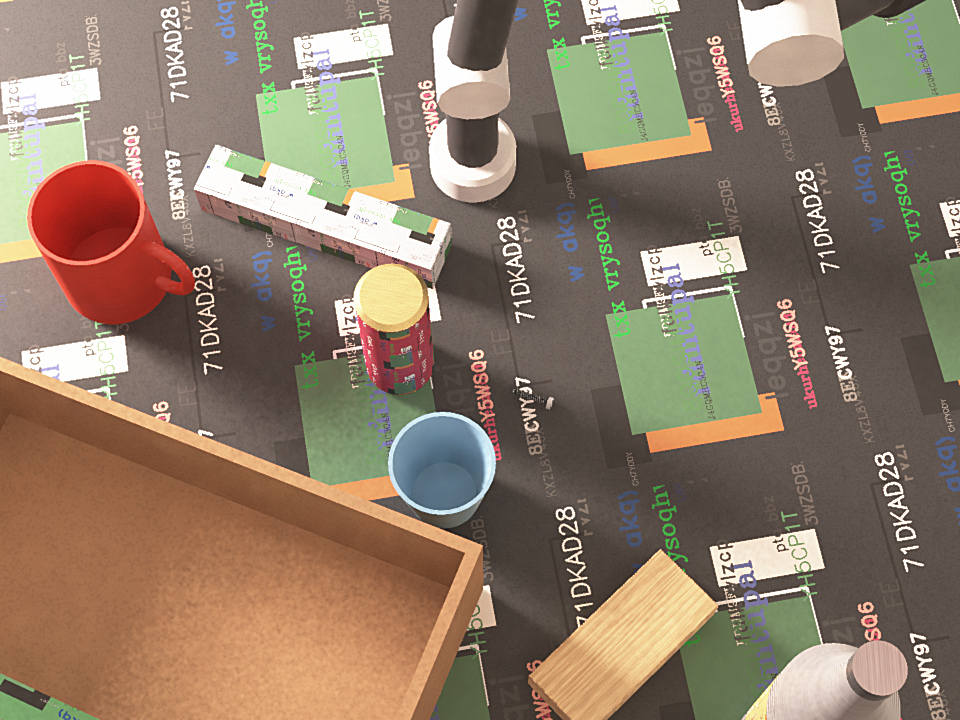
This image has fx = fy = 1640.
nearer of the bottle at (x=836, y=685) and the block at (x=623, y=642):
The bottle.
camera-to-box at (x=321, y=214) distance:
4.2 ft.
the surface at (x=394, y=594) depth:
4.0 ft.
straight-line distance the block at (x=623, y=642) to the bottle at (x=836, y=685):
0.9 ft.
